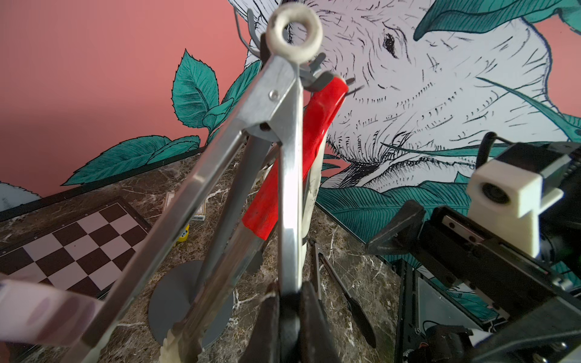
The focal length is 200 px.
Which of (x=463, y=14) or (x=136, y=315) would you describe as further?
(x=463, y=14)

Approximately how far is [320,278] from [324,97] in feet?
1.61

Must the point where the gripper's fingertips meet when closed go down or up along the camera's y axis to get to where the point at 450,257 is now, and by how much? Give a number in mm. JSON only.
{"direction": "down", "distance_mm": 31}

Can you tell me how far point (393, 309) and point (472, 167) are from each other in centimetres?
40.2

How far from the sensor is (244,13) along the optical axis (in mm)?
538

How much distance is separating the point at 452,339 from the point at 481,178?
0.39 meters

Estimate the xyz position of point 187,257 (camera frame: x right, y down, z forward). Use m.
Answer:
(-0.201, 0.158, 0.418)

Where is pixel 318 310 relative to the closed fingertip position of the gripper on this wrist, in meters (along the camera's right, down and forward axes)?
(0.012, -0.005, -0.021)

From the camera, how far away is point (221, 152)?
0.291 ft

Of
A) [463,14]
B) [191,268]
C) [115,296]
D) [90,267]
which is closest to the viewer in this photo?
[115,296]

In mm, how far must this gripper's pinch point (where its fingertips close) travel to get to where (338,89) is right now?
109

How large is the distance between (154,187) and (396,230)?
20.58 inches

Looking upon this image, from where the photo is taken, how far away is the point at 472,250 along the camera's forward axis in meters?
0.19

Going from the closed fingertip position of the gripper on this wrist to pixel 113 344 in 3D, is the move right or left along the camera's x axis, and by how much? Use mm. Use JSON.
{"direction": "left", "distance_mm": 250}

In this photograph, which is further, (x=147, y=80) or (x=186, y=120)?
(x=186, y=120)

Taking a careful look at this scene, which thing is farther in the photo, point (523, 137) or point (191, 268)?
point (523, 137)

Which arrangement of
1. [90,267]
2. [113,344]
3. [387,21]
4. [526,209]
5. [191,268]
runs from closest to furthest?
[526,209] < [113,344] < [90,267] < [191,268] < [387,21]

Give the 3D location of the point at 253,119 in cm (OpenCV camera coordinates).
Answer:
(-1.4, -2.3, 8.8)

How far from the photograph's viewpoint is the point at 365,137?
2.068 feet

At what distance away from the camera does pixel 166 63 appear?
459 mm

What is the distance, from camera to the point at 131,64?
0.40 metres

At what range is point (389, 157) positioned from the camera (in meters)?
0.61

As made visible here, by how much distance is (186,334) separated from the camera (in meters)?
0.18

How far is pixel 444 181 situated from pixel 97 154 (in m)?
0.86

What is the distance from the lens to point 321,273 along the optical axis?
0.53m

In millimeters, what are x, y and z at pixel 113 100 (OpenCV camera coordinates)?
(-349, -143, 412)

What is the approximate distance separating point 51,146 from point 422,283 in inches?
38.80
